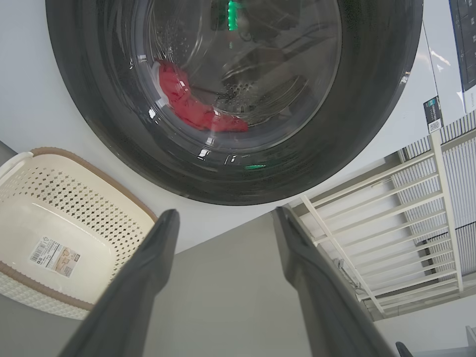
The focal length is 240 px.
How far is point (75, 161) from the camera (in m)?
0.45
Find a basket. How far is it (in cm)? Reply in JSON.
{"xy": [58, 224], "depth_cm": 50.8}
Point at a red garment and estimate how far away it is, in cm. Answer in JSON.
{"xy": [200, 115], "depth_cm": 46.8}
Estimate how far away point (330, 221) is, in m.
1.96
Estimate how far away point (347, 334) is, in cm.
5.5
